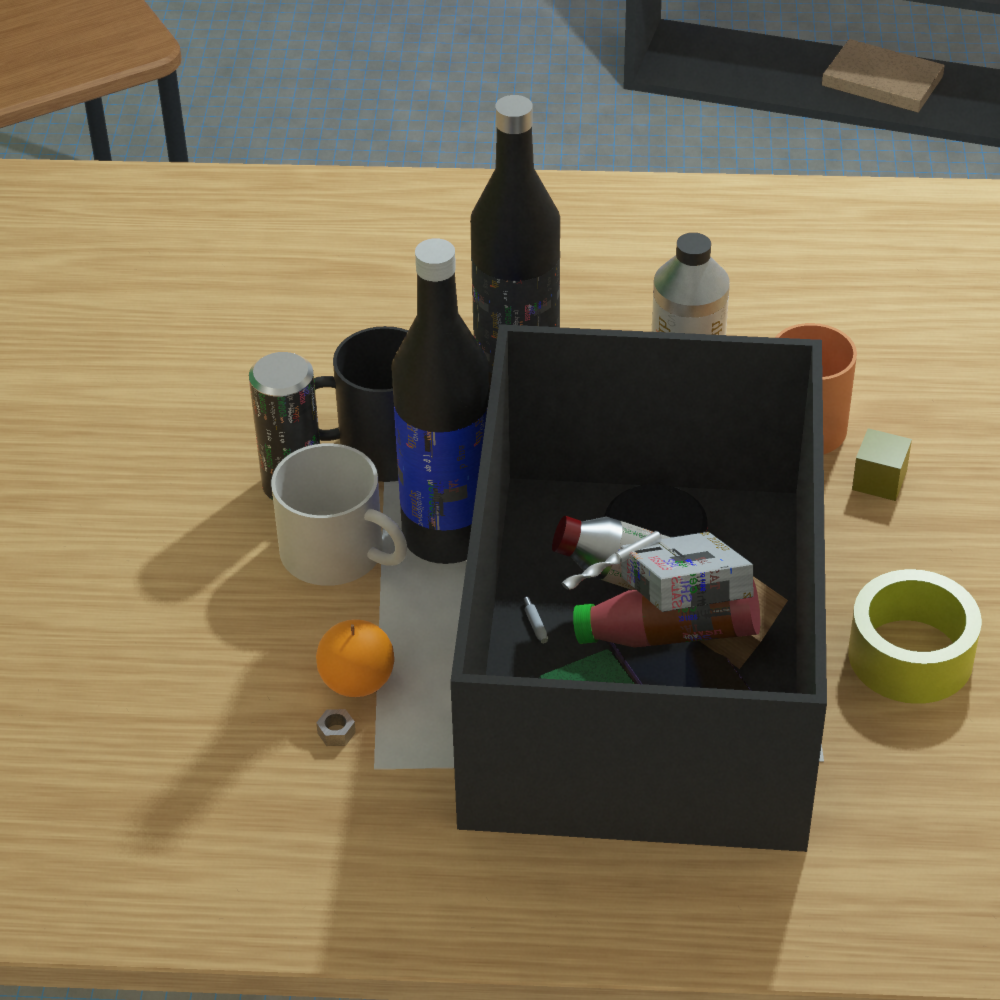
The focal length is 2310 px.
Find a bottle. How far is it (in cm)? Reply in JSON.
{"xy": [514, 237], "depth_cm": 191.0}
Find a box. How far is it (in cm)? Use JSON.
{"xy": [688, 572], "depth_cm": 170.1}
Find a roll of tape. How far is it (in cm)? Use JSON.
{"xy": [907, 666], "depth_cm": 177.4}
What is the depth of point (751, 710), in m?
1.595
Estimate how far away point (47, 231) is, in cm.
223.5
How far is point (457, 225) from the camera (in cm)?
223.3
